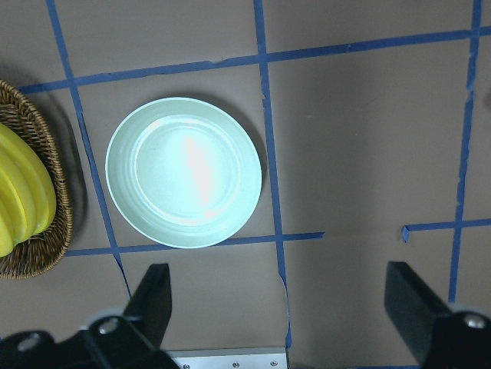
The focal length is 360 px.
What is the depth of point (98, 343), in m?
0.09
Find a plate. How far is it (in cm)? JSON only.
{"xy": [182, 167], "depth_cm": 46.2}
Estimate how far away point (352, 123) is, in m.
0.44
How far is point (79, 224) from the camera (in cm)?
50.7
